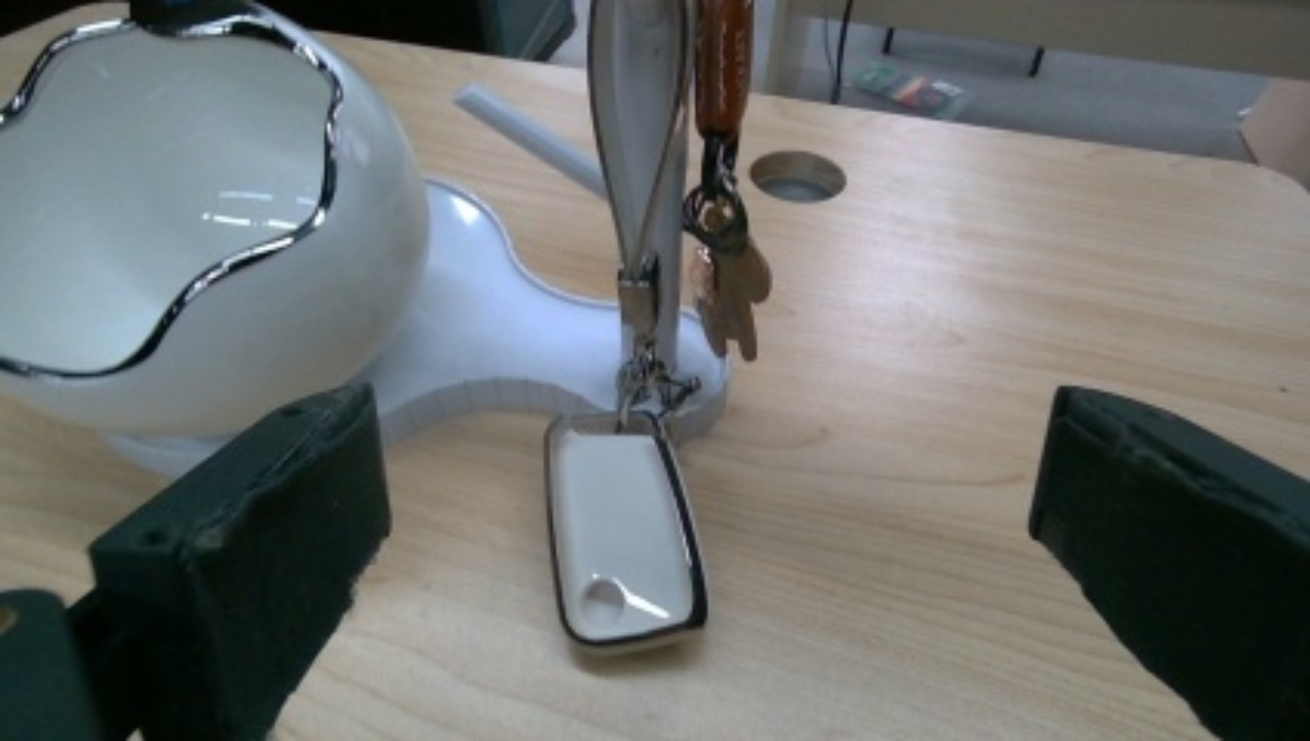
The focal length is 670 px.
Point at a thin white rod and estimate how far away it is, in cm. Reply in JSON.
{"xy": [517, 131], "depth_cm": 17.7}
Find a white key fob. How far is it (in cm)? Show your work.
Pixel: (622, 535)
Opposite edges: (613, 434), (636, 646)
Size in pixels = √((636 - 613)² + (646 - 434)²) = 213 px
Actual size ≈ 6.3 cm
Depth = focal length × actual size / size in pixels = 670 × 6.3 / 213 = 19.8 cm
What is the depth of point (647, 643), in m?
0.178
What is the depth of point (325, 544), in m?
0.074
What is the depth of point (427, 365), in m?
0.239
